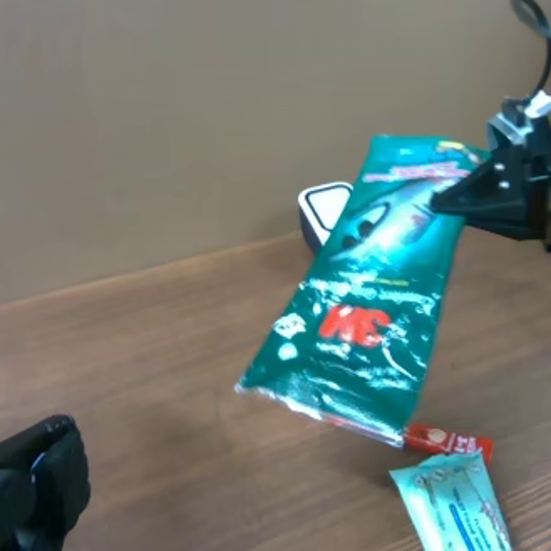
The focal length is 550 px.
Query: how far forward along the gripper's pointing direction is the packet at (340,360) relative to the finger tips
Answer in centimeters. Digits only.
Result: 24.2
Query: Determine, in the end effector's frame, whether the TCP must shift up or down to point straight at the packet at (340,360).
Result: down
